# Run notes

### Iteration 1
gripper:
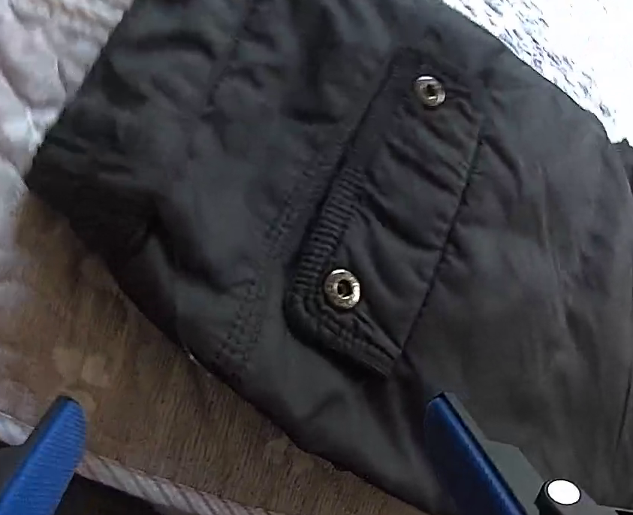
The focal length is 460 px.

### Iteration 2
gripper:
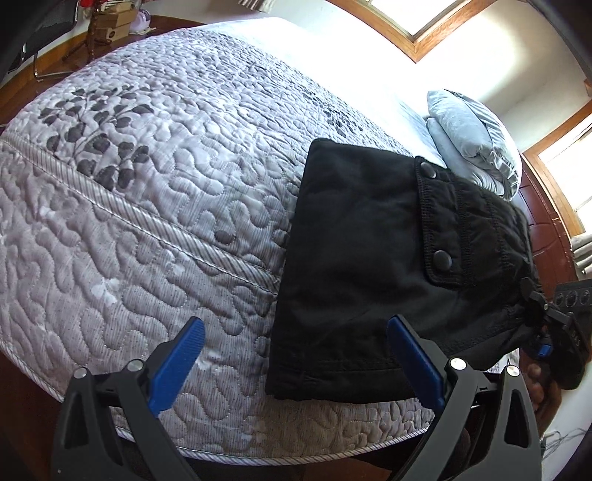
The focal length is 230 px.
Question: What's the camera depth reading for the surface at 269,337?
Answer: Roughly 17.4 cm.

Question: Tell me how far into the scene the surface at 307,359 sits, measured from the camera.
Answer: Roughly 13.6 cm.

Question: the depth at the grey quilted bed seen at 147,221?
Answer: Roughly 14.7 cm.

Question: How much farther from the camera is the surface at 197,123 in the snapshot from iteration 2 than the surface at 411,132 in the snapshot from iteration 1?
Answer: 3.9 cm.

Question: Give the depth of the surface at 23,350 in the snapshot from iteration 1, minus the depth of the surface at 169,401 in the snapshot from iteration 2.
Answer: 5.7 cm.

